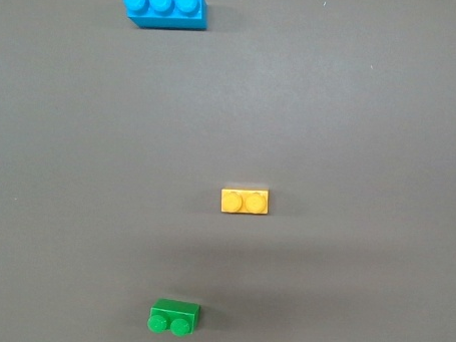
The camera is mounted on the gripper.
Check which of the yellow block and the blue three-stud brick near 165,7 is farther from the camera.
=> The more distant is the yellow block.
length the green brick near 175,317 please
=> 6.7 centimetres.
